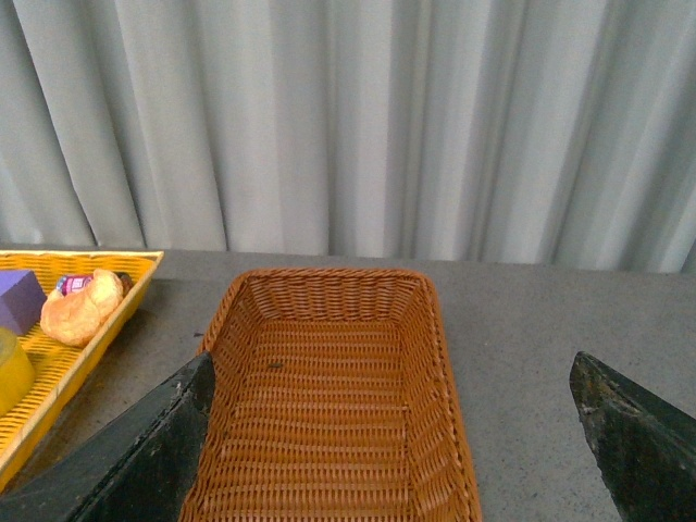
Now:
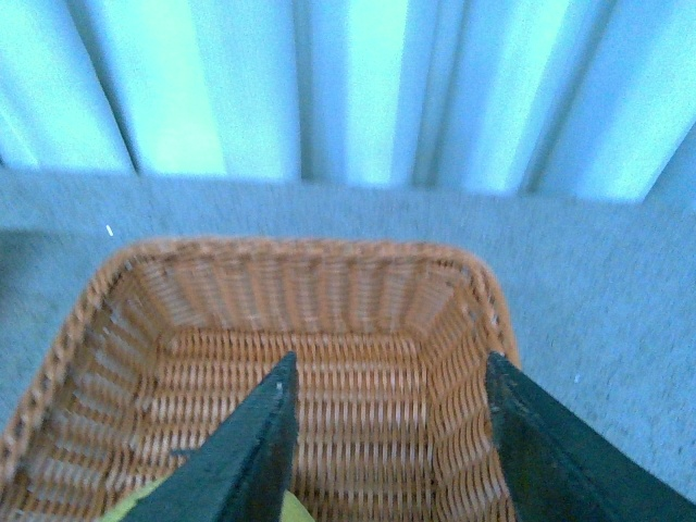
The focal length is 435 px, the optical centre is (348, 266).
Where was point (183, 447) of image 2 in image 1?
[274, 364]
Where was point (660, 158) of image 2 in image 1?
[540, 235]
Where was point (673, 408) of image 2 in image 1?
[536, 355]
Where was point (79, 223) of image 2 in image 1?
[199, 276]
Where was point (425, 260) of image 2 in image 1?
[397, 276]
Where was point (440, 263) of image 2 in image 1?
[405, 278]
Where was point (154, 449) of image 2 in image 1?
[260, 365]
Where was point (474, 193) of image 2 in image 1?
[435, 259]
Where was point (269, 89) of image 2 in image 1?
[313, 201]
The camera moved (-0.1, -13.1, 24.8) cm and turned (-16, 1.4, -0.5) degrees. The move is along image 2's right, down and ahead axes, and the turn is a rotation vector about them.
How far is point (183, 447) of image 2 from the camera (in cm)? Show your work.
Same point in image 1: (274, 364)
Lens distortion: small
With the camera's turn undone = (274, 364) rotated by (16, -1.4, 0.5) degrees = (264, 240)
Shift in y = 240 - 447 = -207 px
Pixels from centre = 240 - 266 = -26 px
Depth = (focal length * move down - pixels from centre * move ahead) / shift = (435 * (-13.1) - (-26) * 24.8) / (-207) = (-5698.5 - (-644.8)) / (-207) = -5053.7 / (-207) = 24.4 cm
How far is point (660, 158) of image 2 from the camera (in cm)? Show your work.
Same point in image 1: (540, 235)
Lens distortion: small
With the camera's turn undone = (540, 235) rotated by (16, -1.4, 0.5) degrees = (539, 110)
Shift in x = 539 - 660 = -121 px
Pixels from centre = 539 - 348 = 191 px
Depth = (focal length * move right - pixels from centre * move ahead) / shift = (435 * (-0.1) - 191 * 24.8) / (-121) = (-43.5 - 4736.8) / (-121) = -4780.3 / (-121) = 39.5 cm
